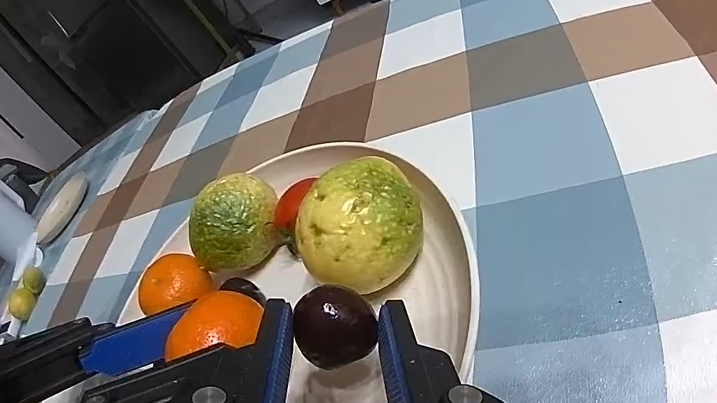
true width of the green fruit @ x=362, y=215 = 5 centimetres
the yellow fruit @ x=21, y=299 distance to camera = 62 centimetres
